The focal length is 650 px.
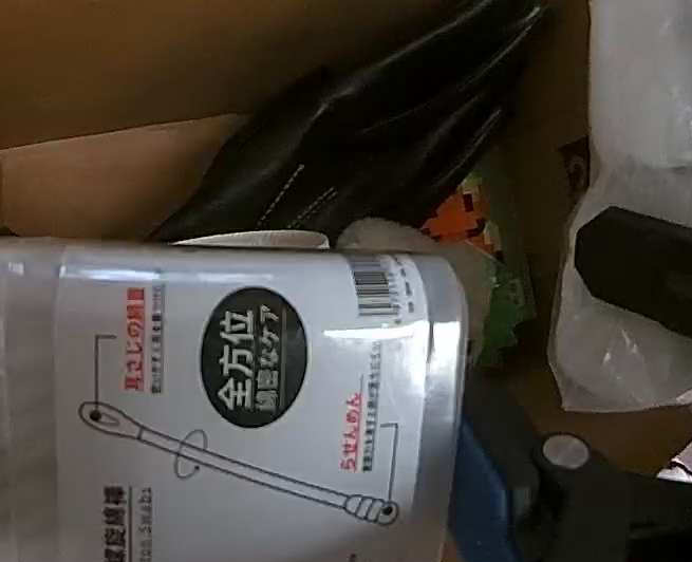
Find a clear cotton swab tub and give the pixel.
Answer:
[183,420]

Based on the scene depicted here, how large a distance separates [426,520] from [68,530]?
0.058 m

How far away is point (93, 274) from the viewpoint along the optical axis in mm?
90

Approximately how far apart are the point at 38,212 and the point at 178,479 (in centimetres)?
18.6

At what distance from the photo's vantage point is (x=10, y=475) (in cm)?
8.7

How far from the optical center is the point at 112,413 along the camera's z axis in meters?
0.091

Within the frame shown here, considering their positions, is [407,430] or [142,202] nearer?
[407,430]

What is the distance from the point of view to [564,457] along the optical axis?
9.3cm

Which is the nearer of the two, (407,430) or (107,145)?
(407,430)

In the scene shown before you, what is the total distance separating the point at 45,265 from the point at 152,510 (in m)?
0.041

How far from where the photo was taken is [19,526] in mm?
88

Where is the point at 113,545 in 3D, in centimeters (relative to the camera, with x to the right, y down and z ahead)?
(-3.4, 4.3, 9.2)

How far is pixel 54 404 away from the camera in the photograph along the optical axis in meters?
0.089

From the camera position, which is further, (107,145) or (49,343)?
(107,145)

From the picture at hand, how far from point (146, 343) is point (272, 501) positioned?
0.032 m

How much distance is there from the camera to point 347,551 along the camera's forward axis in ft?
0.336

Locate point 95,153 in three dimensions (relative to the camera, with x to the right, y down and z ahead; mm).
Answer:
(-103, -51, 249)

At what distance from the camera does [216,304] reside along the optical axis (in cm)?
9.5
